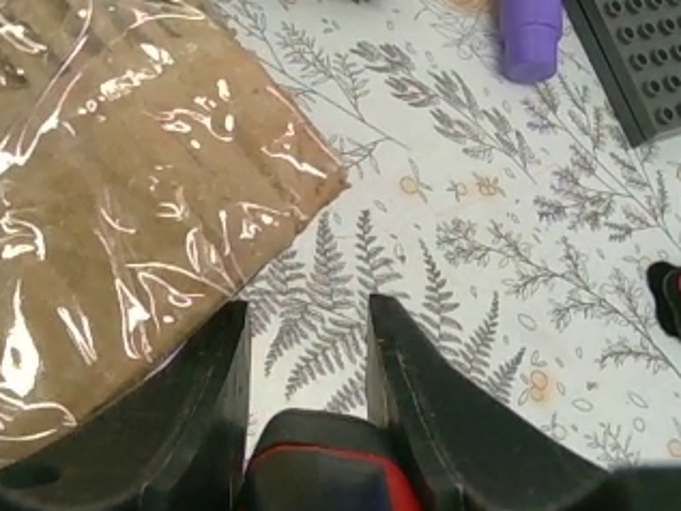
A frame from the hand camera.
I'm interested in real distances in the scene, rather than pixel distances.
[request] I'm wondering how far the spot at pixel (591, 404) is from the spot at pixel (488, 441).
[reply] 328 mm
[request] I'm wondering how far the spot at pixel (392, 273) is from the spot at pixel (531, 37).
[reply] 143 mm
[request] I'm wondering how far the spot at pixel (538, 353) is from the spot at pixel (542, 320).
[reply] 16 mm
